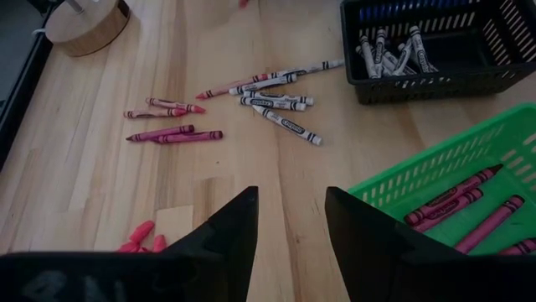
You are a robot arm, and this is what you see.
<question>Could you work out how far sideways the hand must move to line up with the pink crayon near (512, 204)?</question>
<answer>right: 17.4 cm</answer>
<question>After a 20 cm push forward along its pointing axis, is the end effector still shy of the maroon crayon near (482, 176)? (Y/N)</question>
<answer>N</answer>
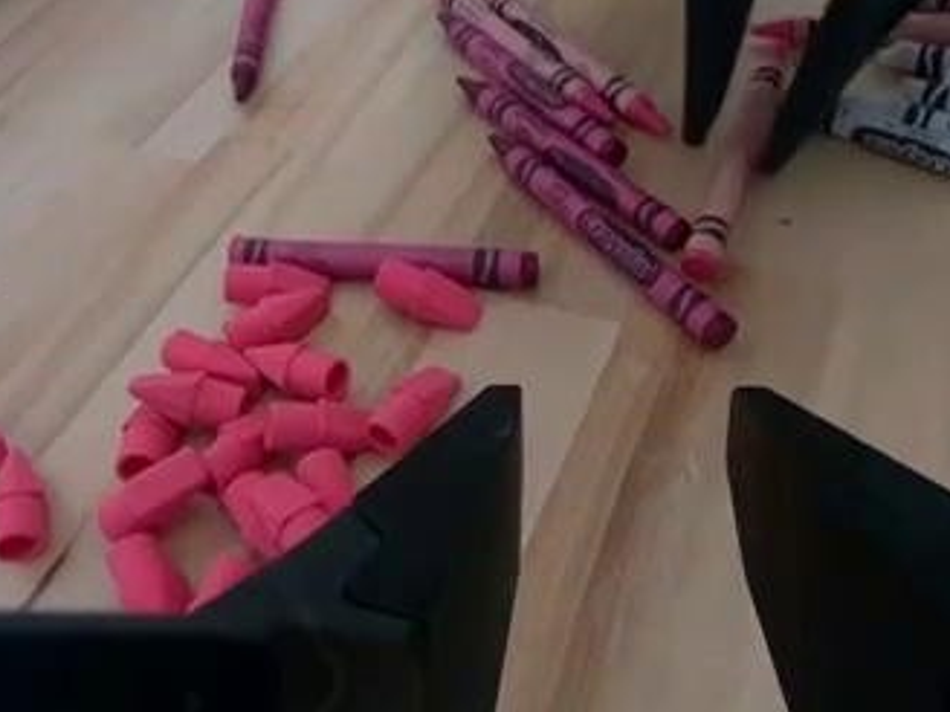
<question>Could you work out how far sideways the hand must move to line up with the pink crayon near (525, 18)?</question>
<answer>left: 1.8 cm</answer>
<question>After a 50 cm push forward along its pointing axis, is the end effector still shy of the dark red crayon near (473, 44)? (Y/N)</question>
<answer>N</answer>
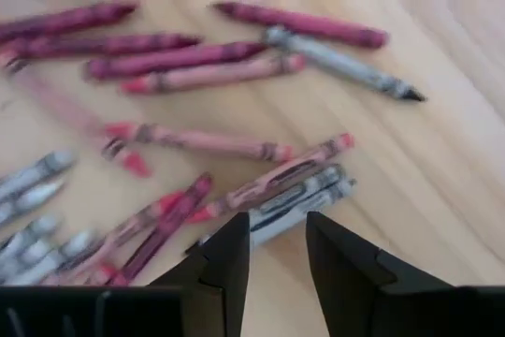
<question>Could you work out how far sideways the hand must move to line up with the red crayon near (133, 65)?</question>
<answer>left: 7.0 cm</answer>
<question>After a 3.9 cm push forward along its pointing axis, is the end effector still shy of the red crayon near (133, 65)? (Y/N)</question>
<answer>Y</answer>
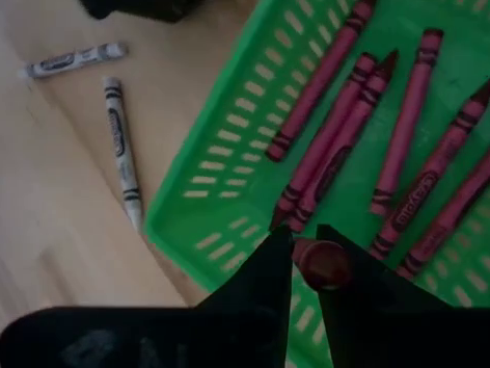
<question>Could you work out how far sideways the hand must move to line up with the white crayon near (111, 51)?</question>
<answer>left: 10.6 cm</answer>
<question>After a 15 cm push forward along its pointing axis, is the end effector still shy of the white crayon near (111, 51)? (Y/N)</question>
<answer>N</answer>
